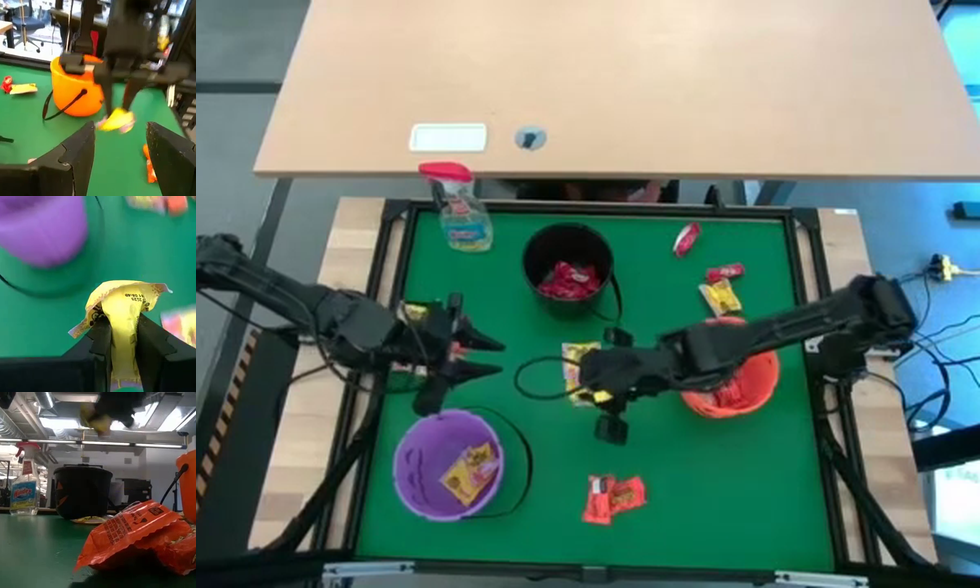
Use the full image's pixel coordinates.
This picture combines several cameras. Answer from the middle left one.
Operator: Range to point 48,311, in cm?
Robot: 29.5 cm.
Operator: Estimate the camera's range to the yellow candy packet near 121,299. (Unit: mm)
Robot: 96 mm.
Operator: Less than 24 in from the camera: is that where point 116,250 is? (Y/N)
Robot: Y.
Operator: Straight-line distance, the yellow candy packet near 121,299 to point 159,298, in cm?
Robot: 20.0 cm.
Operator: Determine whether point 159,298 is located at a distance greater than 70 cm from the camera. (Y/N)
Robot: N.
